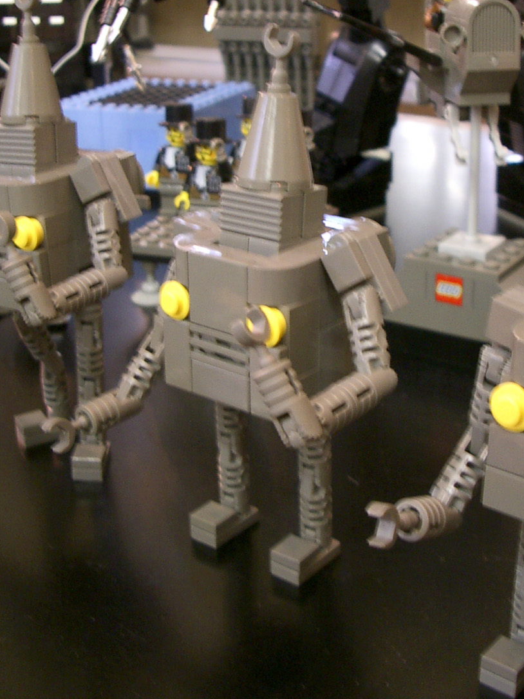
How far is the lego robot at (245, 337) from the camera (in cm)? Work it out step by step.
Endpoints: (269, 24), (301, 583)
Physical size ~ 12.1 cm
Apparent size = sqrt((301 - 269)**2 + (583 - 24)**2) = 560 px
Focal length ~ 1040 px
Distance from the camera = focal length * physical size / apparent size = 1040 * 12.1 / 560 = 22.5 cm
